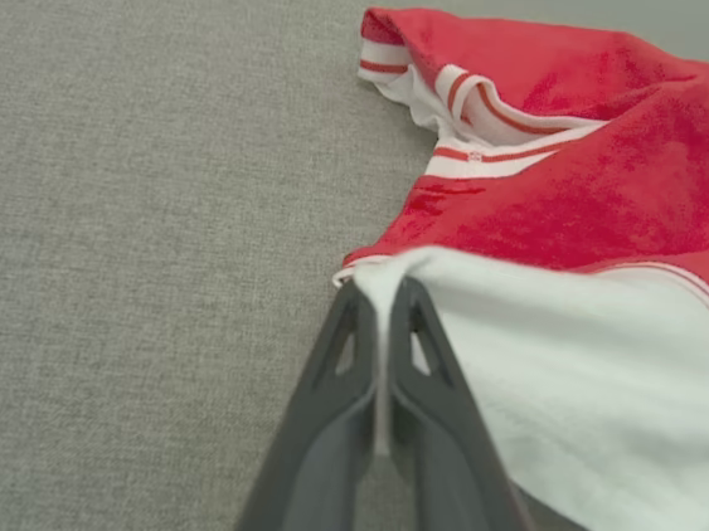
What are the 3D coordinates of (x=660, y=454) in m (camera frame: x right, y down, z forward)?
(0.074, 0.046, 0.147)

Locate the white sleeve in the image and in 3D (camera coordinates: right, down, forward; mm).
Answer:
(602, 383), at (60, 28, 148)

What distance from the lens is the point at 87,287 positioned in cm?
18.8

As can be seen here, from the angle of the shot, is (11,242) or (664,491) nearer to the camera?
(664,491)

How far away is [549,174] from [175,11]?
0.634 feet

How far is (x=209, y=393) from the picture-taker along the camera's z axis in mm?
175

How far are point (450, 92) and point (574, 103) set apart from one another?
0.06 metres

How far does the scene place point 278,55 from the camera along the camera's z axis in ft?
0.93

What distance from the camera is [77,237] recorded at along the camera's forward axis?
0.651 ft

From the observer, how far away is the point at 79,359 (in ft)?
0.57

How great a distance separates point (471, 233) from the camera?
20.6cm

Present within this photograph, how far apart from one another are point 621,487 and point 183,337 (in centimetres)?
12.5

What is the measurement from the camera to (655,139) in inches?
8.70

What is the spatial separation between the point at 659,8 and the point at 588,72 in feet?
1.83

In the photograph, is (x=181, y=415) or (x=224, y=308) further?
(x=224, y=308)

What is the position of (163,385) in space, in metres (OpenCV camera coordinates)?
(-0.054, 0.034, 0.174)

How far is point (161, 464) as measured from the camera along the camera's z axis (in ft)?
0.53

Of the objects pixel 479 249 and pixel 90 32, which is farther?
pixel 90 32
